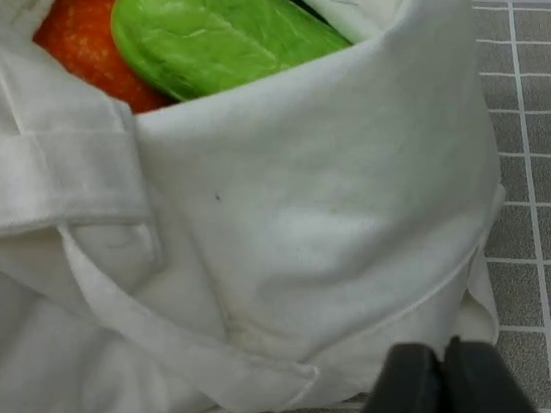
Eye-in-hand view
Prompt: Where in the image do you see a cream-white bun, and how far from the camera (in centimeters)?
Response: not in the image

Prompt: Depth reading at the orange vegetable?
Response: 32.6 centimeters

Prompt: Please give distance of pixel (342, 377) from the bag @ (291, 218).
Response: 5.9 centimeters

